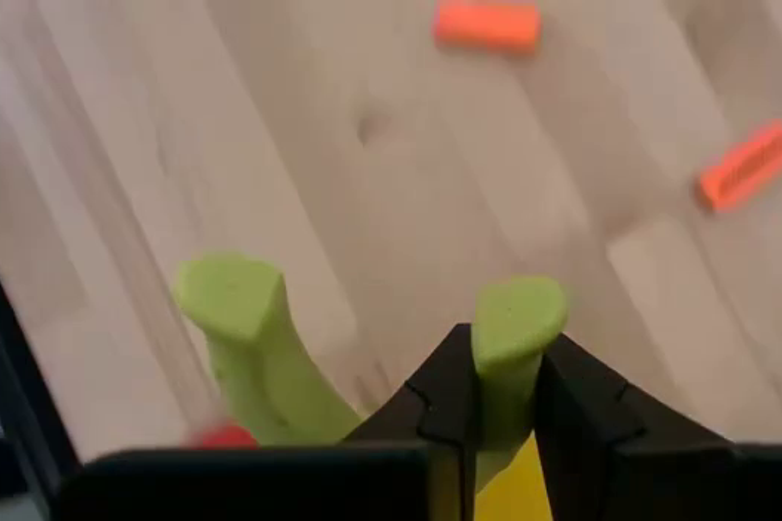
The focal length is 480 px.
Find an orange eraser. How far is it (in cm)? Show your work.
Pixel: (754, 162)
Endpoints: (734, 148), (763, 186)
Size in the image = √((763 - 734)² + (186 - 148)²) = 48 px
Physical size ≈ 2.5 cm
Distance from the camera = focal length × physical size / size in the image = 480 × 2.5 / 48 = 25.0 cm
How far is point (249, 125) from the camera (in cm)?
27.8
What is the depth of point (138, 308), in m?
0.28
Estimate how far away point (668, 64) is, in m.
0.26
